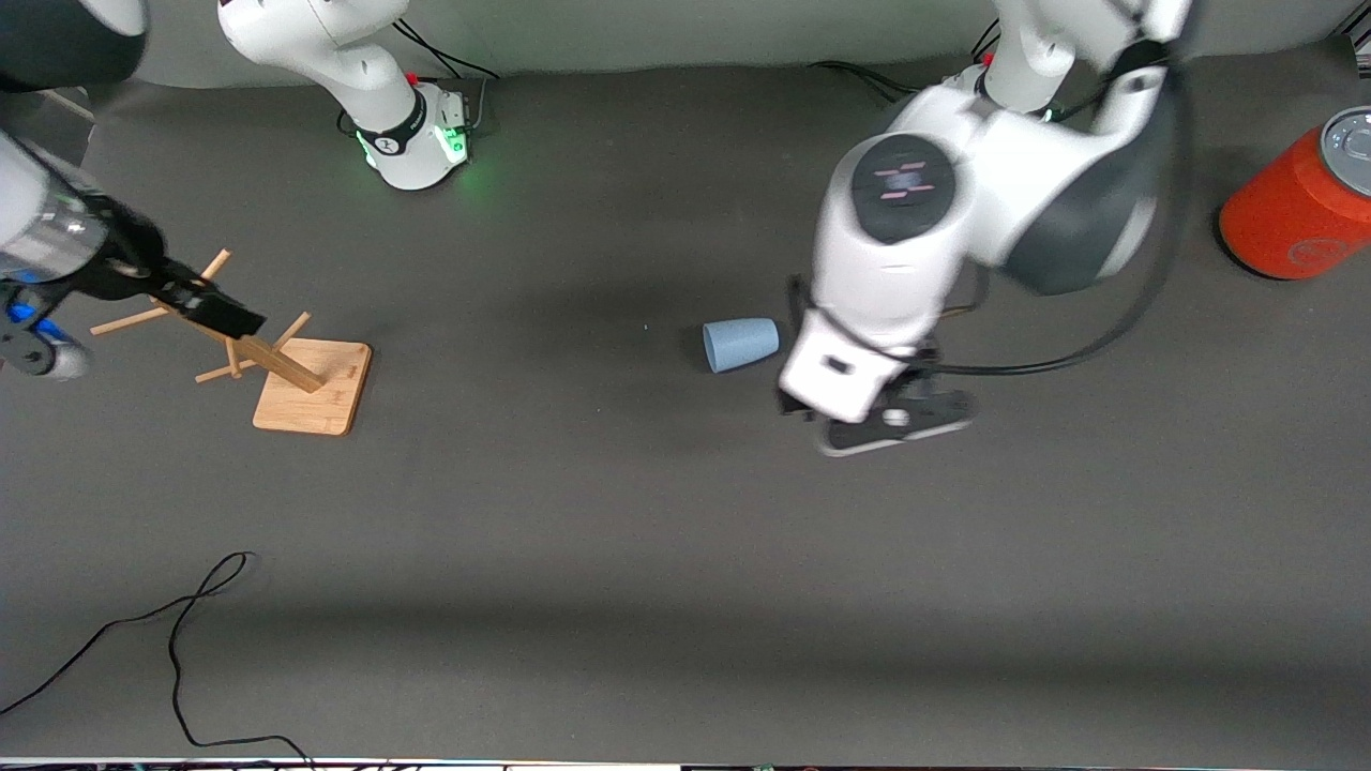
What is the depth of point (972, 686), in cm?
94.4
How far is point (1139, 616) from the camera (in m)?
0.965
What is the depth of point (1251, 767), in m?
0.895
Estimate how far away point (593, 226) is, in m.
1.223
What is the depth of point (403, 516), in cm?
105.2
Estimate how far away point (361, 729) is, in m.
0.958
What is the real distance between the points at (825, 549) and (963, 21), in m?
0.971
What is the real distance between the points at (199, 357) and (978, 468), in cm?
127.0
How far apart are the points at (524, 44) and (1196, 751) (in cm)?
152.6
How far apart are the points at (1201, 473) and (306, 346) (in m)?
1.402
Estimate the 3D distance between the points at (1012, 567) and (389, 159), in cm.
118.6
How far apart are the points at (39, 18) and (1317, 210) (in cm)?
140.7
